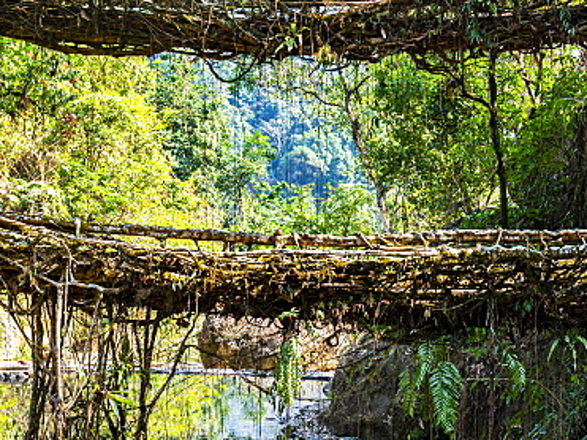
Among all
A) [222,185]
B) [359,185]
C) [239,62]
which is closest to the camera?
[239,62]

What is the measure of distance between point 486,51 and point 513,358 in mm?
1991

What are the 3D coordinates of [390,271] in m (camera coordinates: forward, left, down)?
(5.69, -0.52, 0.27)

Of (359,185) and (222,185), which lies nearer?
(359,185)

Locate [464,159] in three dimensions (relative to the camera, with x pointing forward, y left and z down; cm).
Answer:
(1035, -167, -59)

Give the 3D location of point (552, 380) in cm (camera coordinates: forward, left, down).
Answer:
(748, -184, 114)

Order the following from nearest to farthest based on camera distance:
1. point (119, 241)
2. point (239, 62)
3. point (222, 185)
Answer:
point (119, 241) → point (239, 62) → point (222, 185)

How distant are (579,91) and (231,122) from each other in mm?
15169

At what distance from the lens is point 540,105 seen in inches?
368

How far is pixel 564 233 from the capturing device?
570 cm

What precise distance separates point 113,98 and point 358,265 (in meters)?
7.86

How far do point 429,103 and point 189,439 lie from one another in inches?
171

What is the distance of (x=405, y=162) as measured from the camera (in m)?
11.0

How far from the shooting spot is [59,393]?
5698mm

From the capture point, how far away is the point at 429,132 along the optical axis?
10579mm

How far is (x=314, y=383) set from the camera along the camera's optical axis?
48.5ft

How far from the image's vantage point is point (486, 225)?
9.31 meters

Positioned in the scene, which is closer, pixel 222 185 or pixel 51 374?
pixel 51 374

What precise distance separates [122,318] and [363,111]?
21.4 feet

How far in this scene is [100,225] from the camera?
18.8 ft

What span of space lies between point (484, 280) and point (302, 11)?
2027mm

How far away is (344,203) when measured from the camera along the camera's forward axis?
41.7 ft
